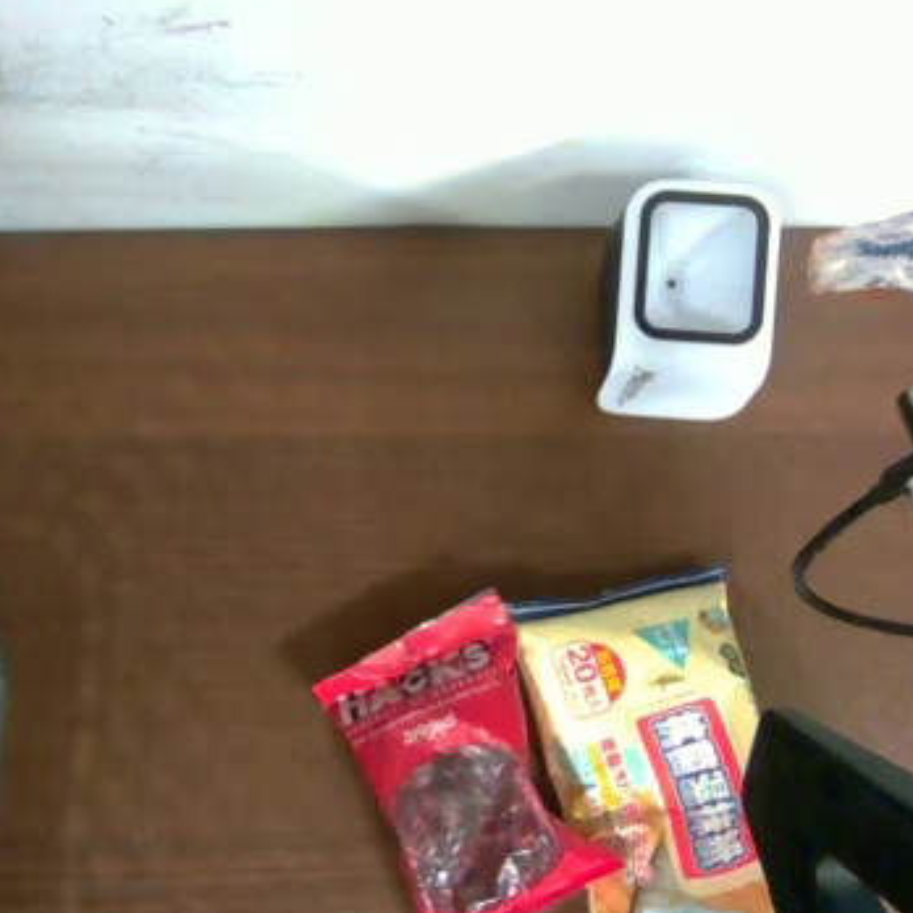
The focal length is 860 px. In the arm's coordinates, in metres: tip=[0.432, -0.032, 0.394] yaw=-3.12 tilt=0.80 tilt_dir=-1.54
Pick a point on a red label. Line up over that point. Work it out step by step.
Red label: at (686, 735)
Going straight down, the gripper lands at: (334, 768)
Offset right in the image ~ 0.186 m
Offset up in the image ~ 0.018 m
Image right, in the arm's axes = (cos(yaw), sin(yaw)) = (cos(-3.12), sin(-3.12)) = (-1.000, -0.022)
Image up, in the arm's axes = (-sin(yaw), cos(yaw)) = (0.022, -1.000)
Move = offset right * image right + offset up * image up = 0.186 * (-1.000, -0.022) + 0.018 * (0.022, -1.000) = (-0.186, -0.022) m
Goal = tip + move = (0.432, -0.032) + (-0.186, -0.022) = (0.246, -0.054) m
Distance to move = sqrt((-0.186)**2 + (-0.022)**2) = 0.187 m
Lined up before moving (within 0.02 m)? 0.187 >= 0.02, so no
